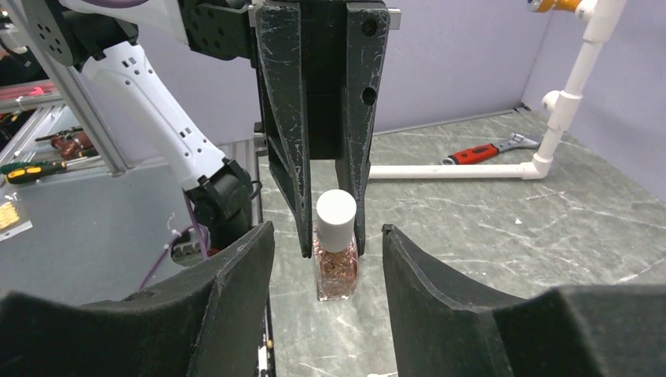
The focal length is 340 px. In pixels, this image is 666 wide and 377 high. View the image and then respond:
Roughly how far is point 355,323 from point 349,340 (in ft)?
0.079

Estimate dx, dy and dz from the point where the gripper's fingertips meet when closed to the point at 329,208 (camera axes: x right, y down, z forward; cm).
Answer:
(0.2, -1.0, -1.6)

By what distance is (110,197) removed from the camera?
0.688m

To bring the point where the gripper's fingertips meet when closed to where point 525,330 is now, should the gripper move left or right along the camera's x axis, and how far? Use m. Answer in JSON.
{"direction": "right", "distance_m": 0.026}

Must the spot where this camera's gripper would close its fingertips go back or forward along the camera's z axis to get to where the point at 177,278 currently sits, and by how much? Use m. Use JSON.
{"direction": "back", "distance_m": 0.060}

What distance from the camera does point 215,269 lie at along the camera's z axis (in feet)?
0.306

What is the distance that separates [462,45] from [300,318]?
0.676m

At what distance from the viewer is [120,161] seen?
0.740 meters

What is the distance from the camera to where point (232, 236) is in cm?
54.5

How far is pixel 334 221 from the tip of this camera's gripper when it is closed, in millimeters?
20

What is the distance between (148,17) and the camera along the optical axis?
0.312m

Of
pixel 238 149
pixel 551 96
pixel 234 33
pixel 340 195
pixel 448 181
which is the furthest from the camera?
pixel 238 149

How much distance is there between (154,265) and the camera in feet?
1.813

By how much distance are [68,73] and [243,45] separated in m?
0.547

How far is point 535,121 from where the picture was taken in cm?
82.5

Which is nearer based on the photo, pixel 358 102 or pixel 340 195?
pixel 340 195

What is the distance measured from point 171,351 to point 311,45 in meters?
0.154

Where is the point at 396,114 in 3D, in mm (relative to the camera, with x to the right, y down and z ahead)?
(142, -181, 850)

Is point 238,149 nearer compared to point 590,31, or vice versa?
point 590,31

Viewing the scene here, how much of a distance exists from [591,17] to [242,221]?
1.979 ft

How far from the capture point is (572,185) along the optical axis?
65.0cm

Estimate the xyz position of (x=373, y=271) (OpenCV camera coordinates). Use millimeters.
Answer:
(53, 131, 531)

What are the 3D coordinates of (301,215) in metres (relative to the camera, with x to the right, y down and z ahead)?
(-0.019, 0.014, 0.170)

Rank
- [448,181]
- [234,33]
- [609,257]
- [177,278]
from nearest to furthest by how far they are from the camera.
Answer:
[177,278], [234,33], [609,257], [448,181]

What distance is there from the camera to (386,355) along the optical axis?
0.433m

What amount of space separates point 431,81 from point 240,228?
1.848 ft
